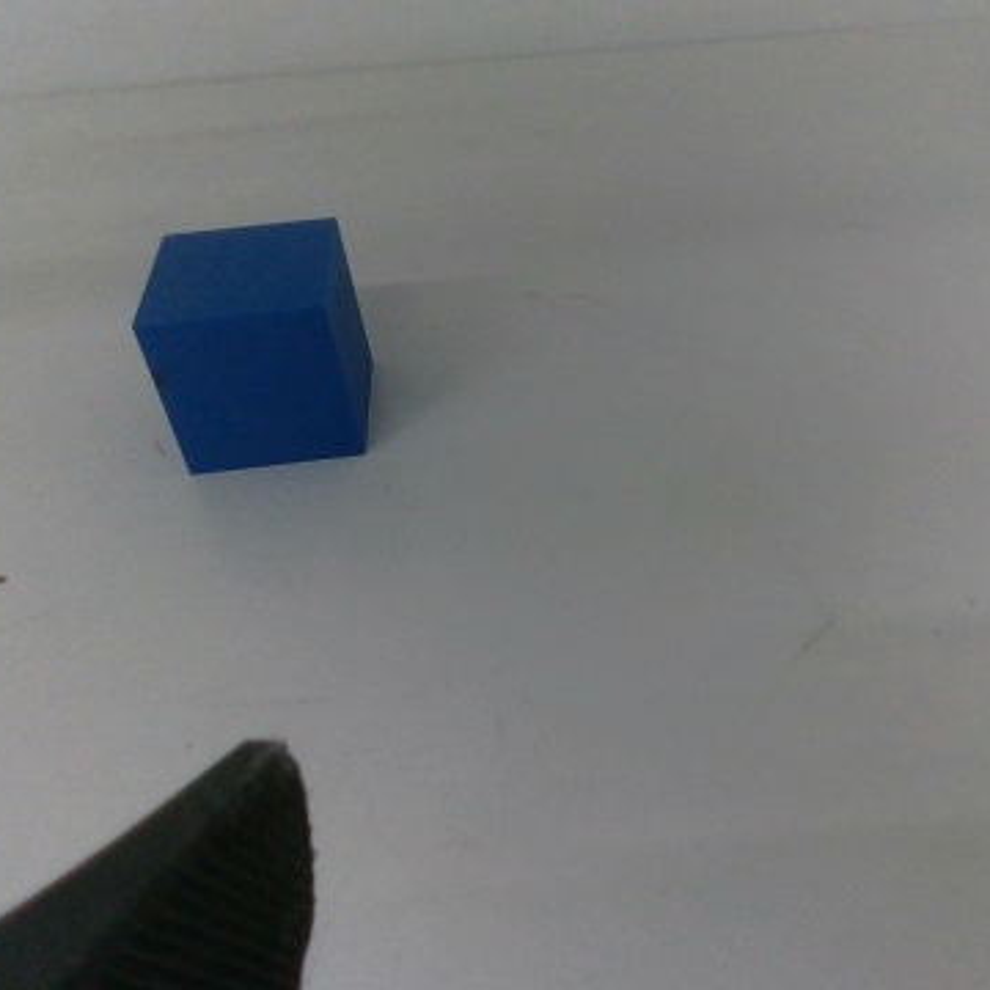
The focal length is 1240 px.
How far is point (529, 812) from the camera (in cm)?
27.0
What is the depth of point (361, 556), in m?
0.336
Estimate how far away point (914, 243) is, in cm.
44.4
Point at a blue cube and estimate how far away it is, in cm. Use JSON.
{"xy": [246, 325], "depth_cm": 33.6}
